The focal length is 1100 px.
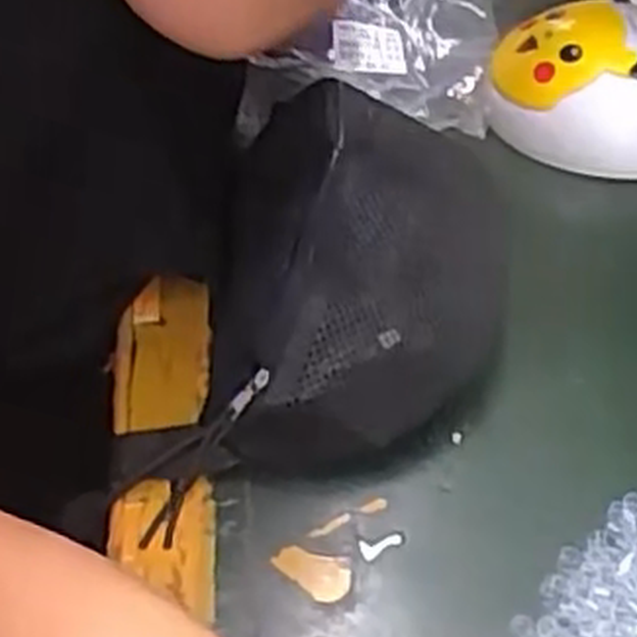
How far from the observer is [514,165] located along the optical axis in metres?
0.702

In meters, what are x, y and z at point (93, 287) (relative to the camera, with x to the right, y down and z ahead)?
(-0.118, -0.017, 0.589)

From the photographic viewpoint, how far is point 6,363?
60.8 cm

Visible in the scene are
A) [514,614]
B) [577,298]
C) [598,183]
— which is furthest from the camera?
[598,183]

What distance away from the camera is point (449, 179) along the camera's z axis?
2.006ft

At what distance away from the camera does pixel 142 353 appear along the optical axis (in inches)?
22.83

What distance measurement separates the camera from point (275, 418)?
50.1 cm

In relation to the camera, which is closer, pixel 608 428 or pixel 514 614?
pixel 514 614

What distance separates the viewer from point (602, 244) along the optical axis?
26.24 inches

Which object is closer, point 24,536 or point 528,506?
point 24,536

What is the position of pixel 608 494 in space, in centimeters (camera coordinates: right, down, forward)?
(13.7, 8.4, 51.8)

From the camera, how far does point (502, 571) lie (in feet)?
1.590

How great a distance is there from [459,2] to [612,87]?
146mm

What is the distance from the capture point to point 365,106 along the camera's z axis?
2.067 feet

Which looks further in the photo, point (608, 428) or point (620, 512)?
point (608, 428)

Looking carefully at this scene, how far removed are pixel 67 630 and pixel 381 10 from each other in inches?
20.04

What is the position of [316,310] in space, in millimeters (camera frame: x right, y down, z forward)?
(-1, -4, 512)

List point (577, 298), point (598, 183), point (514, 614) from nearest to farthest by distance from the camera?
1. point (514, 614)
2. point (577, 298)
3. point (598, 183)

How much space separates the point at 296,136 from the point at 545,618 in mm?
296

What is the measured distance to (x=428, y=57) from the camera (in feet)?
2.471

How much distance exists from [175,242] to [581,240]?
251mm

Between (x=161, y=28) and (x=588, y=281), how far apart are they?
0.981ft

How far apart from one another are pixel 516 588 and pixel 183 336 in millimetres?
219
